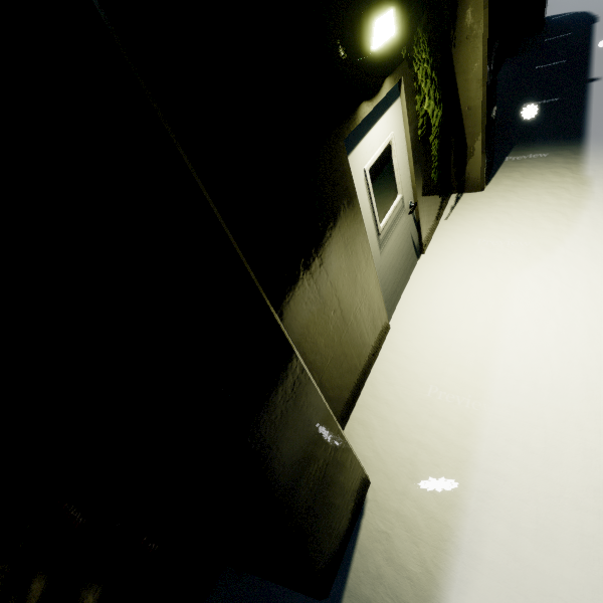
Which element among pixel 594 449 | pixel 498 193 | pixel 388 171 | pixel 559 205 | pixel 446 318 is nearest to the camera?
pixel 594 449

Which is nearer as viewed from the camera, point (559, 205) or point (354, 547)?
point (354, 547)

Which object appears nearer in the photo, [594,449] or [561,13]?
[594,449]

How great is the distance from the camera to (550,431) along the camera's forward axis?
281 centimetres

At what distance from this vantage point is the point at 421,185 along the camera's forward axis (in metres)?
4.41

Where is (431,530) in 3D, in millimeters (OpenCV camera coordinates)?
(1048, 1833, 2609)

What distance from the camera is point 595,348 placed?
10.4 feet

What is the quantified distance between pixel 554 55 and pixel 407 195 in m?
9.02

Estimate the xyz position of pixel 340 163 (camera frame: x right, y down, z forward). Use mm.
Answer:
(324, -1142, 2657)

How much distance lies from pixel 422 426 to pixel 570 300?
2.20 meters

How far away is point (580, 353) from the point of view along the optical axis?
3180mm

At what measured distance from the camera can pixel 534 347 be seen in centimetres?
337

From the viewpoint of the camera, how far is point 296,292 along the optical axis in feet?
7.91

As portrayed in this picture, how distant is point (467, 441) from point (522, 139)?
6.30 metres

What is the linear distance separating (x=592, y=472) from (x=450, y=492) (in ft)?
3.44

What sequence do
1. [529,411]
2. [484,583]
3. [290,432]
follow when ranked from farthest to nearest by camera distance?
[529,411] > [484,583] > [290,432]

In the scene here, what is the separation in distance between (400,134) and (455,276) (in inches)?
78.1

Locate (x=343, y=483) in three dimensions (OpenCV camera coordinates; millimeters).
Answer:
(322, 1388, 2461)

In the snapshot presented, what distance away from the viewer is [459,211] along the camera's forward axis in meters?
5.44

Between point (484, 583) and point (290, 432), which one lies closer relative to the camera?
point (290, 432)

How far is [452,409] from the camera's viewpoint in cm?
320

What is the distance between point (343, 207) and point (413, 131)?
6.36 feet

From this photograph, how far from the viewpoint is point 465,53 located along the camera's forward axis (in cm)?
440
